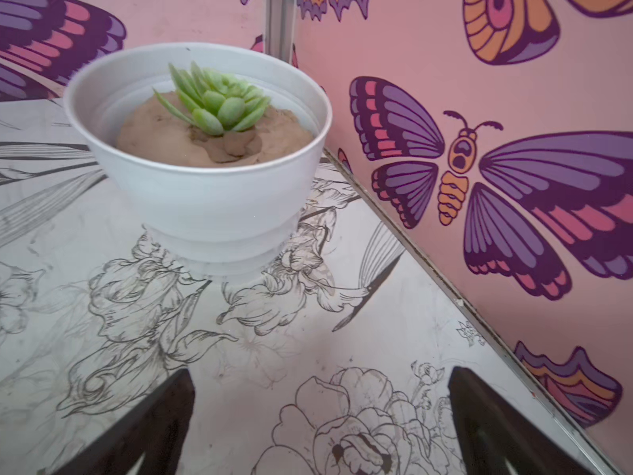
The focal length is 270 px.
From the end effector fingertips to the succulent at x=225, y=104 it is 4.9 inches.
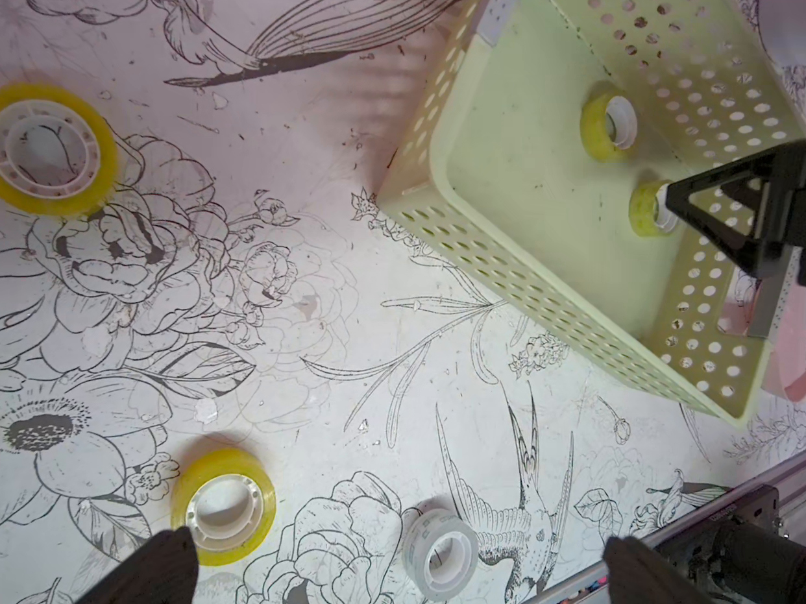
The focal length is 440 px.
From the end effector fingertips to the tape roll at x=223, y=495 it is 6.4 inches.
